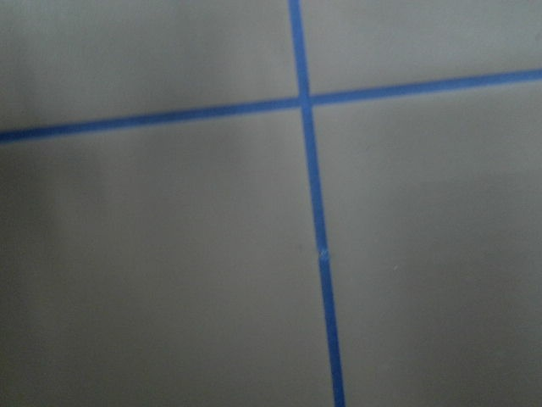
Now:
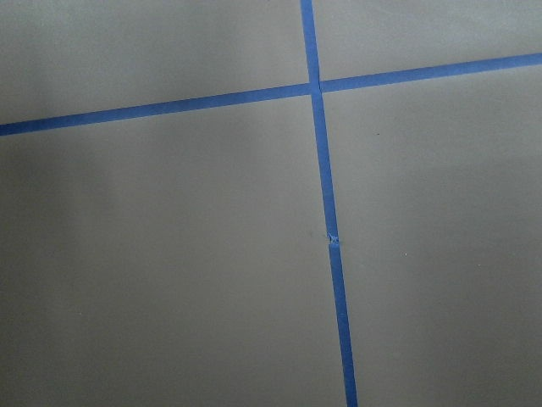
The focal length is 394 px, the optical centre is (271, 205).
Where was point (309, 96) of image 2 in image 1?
[299, 109]
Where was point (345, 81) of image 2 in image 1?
[335, 95]
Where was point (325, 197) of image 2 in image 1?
[314, 212]
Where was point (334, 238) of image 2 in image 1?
[323, 252]
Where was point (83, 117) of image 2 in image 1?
[67, 128]
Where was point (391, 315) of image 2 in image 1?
[380, 330]
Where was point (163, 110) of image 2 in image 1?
[150, 122]
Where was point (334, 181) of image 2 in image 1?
[324, 196]
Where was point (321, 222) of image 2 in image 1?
[310, 236]
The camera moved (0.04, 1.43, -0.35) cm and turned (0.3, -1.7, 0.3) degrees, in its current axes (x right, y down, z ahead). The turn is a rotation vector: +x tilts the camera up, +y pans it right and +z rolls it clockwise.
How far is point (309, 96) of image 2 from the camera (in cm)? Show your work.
Same point in image 1: (299, 109)
Lens distortion: small
Without the rotation = (299, 109) rotated by (-0.3, 1.7, -0.3) degrees = (310, 111)
Disparity in y = 111 - 96 = 15 px
Pixels from centre = 111 - 205 = -94 px
Depth = (focal length * move down - pixels from centre * move ahead) / disparity = (394 * 1.43 - (-94) * (-0.35)) / 15 = (563.42 - 32.9) / 15 = 530.52 / 15 = 35.4 cm
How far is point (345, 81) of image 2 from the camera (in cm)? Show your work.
Same point in image 1: (335, 95)
Lens distortion: small
Without the rotation = (335, 95) rotated by (-0.3, 1.7, -0.3) degrees = (346, 96)
Disparity in y = 96 - 81 = 15 px
Pixels from centre = 96 - 205 = -109 px
Depth = (focal length * move down - pixels from centre * move ahead) / disparity = (394 * 1.43 - (-109) * (-0.35)) / 15 = (563.42 - 38.15) / 15 = 525.27 / 15 = 35.0 cm
